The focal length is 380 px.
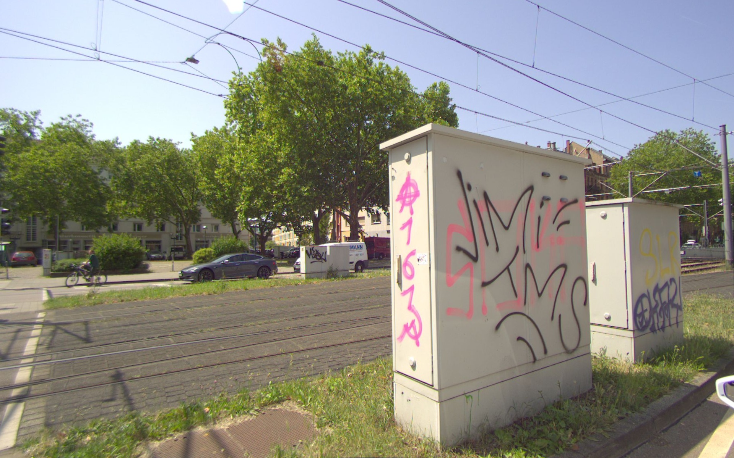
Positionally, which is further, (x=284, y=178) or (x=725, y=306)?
(x=284, y=178)

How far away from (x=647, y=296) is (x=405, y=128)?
3.80 m

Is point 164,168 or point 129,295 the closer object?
point 129,295

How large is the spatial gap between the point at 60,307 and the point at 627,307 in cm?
1136

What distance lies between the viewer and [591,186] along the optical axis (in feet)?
247

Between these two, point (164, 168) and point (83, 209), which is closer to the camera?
point (83, 209)

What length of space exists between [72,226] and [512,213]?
79.8 meters

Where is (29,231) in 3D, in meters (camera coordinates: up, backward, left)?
(-0.01, -60.68, 54.90)

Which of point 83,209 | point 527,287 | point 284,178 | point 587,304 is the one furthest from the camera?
point 83,209

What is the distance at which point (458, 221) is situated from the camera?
2662mm

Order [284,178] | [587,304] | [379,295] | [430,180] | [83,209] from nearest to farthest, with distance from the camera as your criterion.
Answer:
1. [430,180]
2. [587,304]
3. [379,295]
4. [284,178]
5. [83,209]

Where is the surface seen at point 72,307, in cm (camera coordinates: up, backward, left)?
(-174, -897, 709)

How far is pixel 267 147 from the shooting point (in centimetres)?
3833

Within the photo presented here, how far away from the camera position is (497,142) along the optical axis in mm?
2930

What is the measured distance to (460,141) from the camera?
271 centimetres

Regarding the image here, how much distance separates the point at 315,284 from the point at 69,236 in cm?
6542

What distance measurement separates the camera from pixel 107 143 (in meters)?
47.6

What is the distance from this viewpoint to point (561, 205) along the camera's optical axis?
3424 millimetres

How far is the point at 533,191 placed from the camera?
319cm

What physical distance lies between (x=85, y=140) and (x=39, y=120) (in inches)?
245

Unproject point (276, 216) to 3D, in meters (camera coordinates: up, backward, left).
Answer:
(2.20, -58.80, 14.57)

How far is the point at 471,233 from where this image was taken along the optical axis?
8.96ft

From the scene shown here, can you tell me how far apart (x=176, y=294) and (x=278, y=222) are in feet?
160
